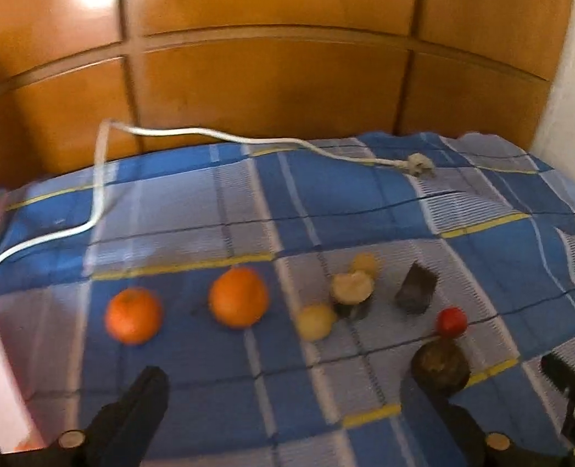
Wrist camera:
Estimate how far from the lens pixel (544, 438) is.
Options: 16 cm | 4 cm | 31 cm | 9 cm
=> 16 cm
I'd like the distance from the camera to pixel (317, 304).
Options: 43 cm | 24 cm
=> 24 cm
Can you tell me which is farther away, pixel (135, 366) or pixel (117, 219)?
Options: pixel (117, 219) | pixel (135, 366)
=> pixel (117, 219)
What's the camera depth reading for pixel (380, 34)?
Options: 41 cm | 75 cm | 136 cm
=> 41 cm
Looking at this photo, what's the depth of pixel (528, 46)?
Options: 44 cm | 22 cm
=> 44 cm
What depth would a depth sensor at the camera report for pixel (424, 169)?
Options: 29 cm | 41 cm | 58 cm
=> 41 cm
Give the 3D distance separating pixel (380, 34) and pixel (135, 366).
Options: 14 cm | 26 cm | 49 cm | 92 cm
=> 49 cm
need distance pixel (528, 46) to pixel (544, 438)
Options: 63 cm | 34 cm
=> 63 cm
